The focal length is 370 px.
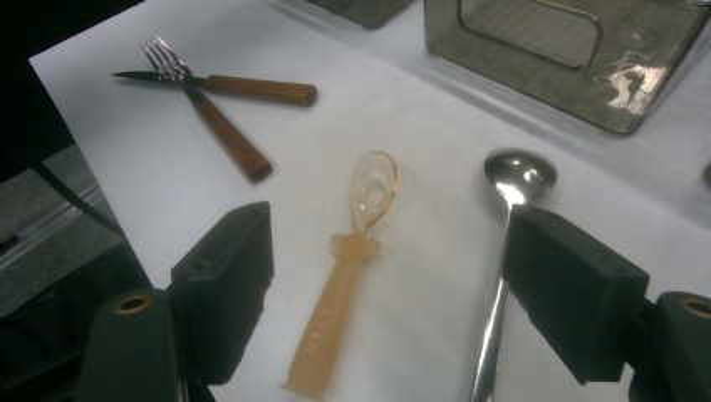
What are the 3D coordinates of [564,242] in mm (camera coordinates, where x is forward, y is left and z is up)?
(77, -44, -9)

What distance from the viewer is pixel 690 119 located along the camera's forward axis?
0.202 meters

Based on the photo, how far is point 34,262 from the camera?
41.75 inches

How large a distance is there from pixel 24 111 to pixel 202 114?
114.7 centimetres

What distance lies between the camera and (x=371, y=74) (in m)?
0.274

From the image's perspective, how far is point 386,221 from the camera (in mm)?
201

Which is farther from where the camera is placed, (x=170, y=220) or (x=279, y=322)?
(x=170, y=220)

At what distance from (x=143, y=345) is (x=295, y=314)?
0.131m

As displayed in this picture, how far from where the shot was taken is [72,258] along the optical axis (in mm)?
1041

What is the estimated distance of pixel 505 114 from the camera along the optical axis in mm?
228

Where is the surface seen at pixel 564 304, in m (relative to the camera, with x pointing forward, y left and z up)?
(0.076, -0.044, -0.022)

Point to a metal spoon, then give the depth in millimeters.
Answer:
(515, 180), 195 millimeters

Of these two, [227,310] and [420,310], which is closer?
[227,310]

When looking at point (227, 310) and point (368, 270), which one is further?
point (368, 270)

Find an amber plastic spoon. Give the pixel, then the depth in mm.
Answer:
[349,258], 182 mm

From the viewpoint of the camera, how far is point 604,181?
19.1 cm

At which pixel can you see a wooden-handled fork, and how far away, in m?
[213,118], 0.265 m

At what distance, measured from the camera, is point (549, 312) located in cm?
8.1

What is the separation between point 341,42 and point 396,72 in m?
0.066

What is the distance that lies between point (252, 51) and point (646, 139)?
296 millimetres
